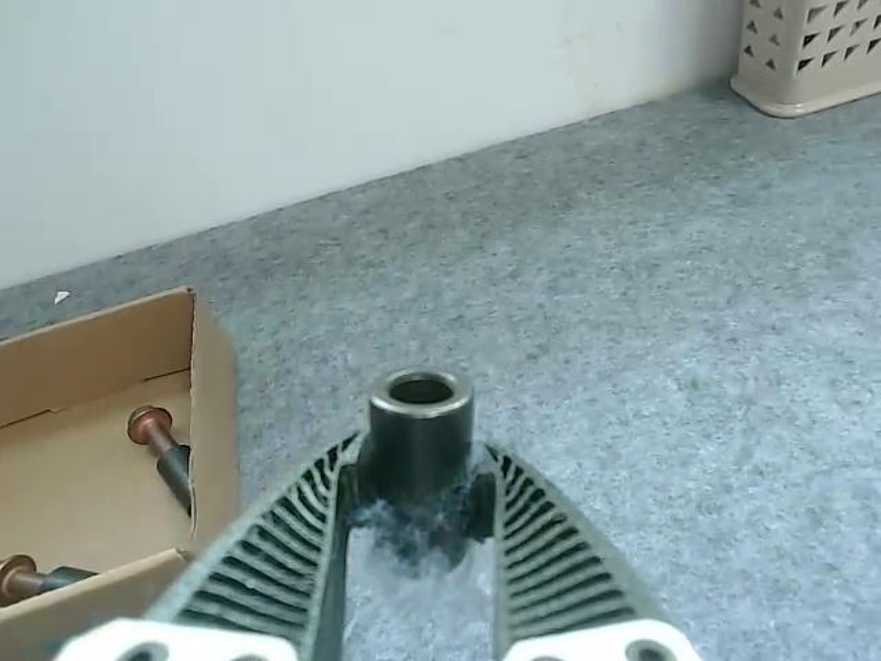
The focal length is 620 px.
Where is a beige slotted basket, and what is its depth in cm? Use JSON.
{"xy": [811, 48], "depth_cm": 38.7}
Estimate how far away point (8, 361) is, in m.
0.311
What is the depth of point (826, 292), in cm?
30.9
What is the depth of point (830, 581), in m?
0.218
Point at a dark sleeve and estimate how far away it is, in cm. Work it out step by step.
Pixel: (419, 433)
Edge pixels: (420, 369), (420, 499)
Apparent span = 499 - 369 = 130 px
Real span ≈ 2.3 cm
Distance = focal length · real span / apparent span = 620 · 2.3 / 130 = 11.0 cm
